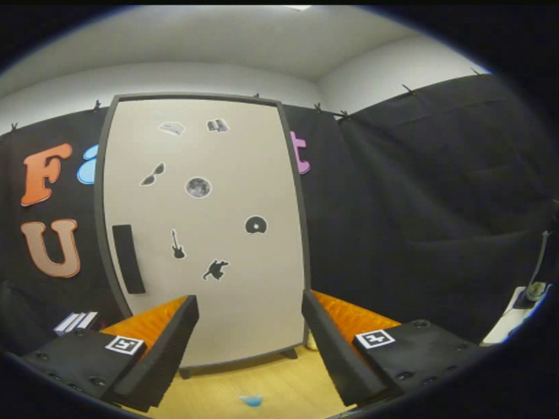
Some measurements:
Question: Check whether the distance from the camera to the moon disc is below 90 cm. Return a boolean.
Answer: true

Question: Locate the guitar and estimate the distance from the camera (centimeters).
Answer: (177,249), 32.3 cm

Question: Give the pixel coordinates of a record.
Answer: (256,224)

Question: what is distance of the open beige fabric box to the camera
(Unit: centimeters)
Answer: no open beige fabric box in view

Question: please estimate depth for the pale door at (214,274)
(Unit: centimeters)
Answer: 34.9

